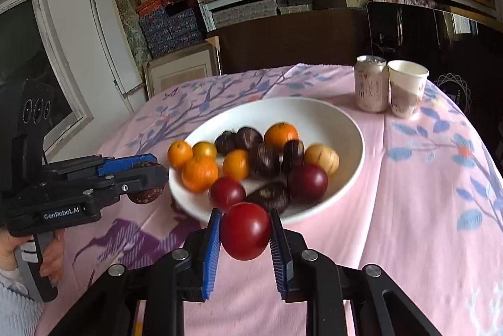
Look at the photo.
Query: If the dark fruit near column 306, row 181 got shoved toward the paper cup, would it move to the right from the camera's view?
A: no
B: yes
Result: B: yes
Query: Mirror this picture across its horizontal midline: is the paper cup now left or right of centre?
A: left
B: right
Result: B: right
